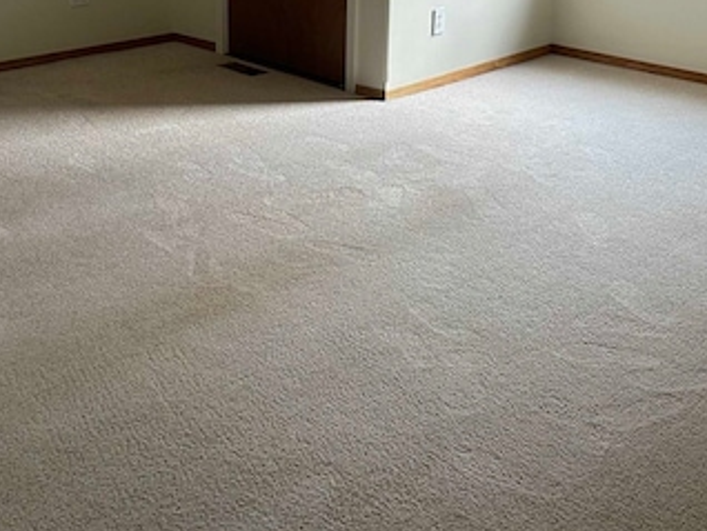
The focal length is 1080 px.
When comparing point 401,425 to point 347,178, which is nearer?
point 401,425

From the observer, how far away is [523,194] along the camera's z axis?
3618 millimetres

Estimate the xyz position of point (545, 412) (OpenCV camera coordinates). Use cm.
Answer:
(42, 32, 240)

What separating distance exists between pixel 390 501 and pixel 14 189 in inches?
78.9

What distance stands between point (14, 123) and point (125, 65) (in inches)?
38.7

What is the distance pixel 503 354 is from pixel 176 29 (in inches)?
137

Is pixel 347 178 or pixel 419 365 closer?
pixel 419 365

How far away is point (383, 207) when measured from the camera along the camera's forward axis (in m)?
3.47

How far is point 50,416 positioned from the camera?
2346 mm

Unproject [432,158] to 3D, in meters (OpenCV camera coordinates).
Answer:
(0.29, -0.39, 3.93)

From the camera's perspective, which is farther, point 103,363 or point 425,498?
point 103,363

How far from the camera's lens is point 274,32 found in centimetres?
501

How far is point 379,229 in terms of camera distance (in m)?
3.30

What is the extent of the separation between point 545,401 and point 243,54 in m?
3.23

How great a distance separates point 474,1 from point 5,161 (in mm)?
2231

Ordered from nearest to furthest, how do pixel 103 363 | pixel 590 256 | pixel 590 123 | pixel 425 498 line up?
pixel 425 498 → pixel 103 363 → pixel 590 256 → pixel 590 123

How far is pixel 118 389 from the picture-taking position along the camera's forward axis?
245 cm

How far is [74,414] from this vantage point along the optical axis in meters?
2.36

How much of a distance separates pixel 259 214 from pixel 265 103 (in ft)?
4.19

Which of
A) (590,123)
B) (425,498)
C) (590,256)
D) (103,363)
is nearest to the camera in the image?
(425,498)

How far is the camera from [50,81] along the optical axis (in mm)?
4801

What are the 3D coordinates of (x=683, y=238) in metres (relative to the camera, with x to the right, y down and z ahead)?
(1.01, -0.08, 3.31)

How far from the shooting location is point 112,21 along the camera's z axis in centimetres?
531
